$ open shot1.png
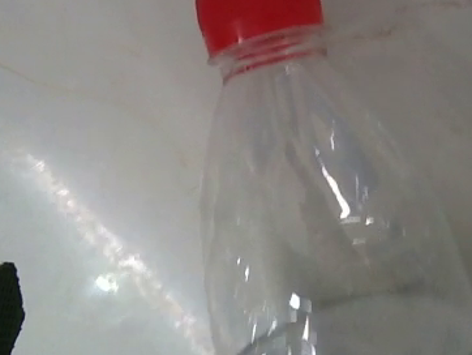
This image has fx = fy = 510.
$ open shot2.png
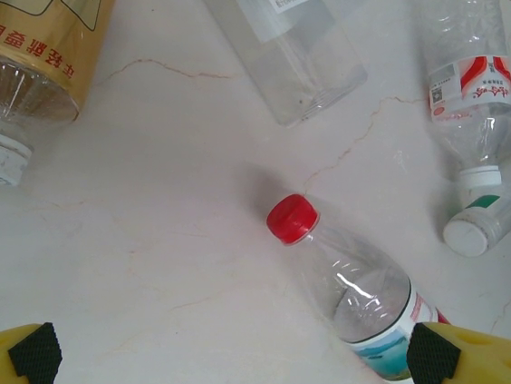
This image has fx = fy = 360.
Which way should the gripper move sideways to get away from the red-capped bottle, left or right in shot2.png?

left

